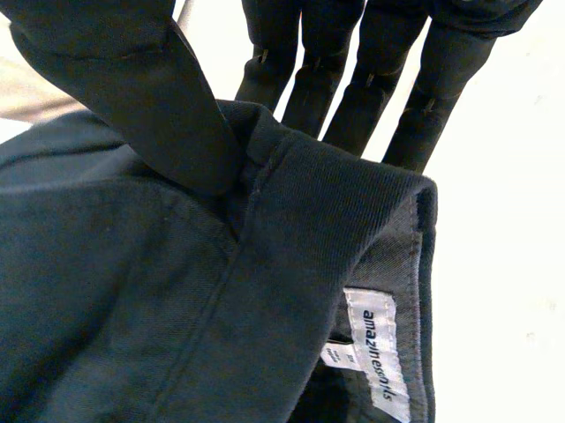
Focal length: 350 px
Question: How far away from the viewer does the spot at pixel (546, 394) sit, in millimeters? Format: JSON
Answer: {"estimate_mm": 525}

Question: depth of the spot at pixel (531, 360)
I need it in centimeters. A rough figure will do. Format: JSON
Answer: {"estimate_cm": 53}

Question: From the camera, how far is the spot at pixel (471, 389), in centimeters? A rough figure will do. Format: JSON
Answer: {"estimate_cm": 52}

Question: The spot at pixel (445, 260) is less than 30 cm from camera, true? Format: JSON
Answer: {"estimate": false}

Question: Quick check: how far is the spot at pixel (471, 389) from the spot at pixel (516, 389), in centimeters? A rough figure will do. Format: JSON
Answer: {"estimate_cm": 8}

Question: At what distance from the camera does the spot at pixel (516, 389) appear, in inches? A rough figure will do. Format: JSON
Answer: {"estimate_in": 21}

